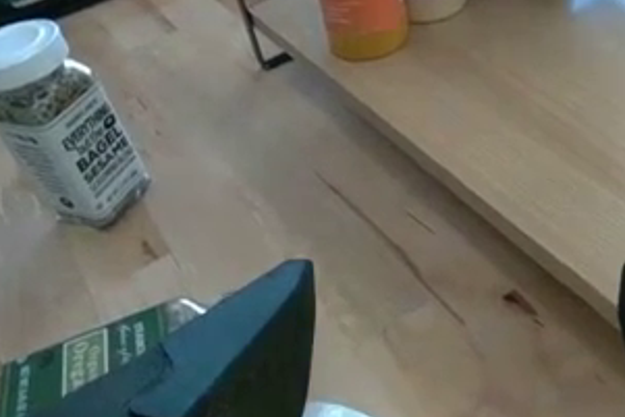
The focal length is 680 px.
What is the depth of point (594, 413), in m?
0.26
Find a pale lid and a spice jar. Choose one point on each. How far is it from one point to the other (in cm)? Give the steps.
Pale lid: at (15, 54), depth: about 30.8 cm
Spice jar: at (48, 108), depth: about 32.1 cm
Gap across the image: about 2.5 cm
Depth gap = 32.1 - 30.8 = 1.3 cm
Total distance = sqrt(gap across the image^2 + depth gap^2) = sqrt(2.5^2 + 1.3^2) = 2.8 cm
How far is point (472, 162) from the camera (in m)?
0.30
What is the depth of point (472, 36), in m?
0.38
